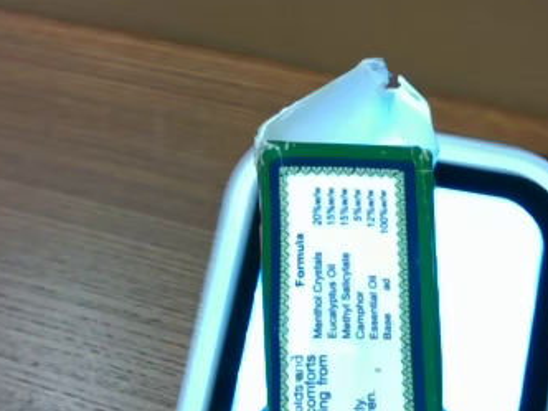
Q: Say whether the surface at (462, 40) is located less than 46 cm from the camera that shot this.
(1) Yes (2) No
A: 1
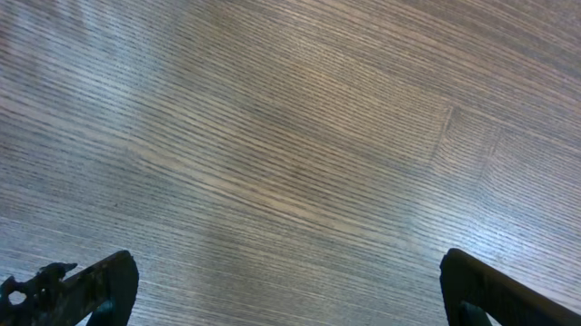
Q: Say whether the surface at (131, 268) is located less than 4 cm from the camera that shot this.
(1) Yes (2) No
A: 2
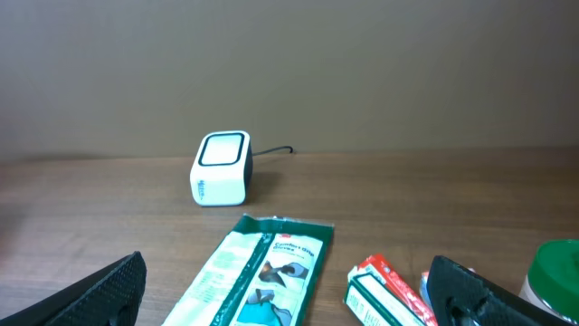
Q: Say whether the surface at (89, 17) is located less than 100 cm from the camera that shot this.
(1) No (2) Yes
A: 2
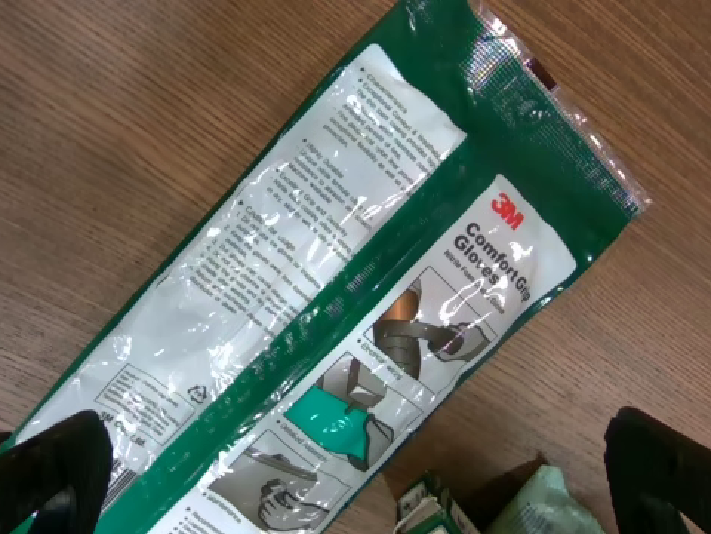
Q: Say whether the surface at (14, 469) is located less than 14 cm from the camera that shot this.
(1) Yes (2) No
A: 1
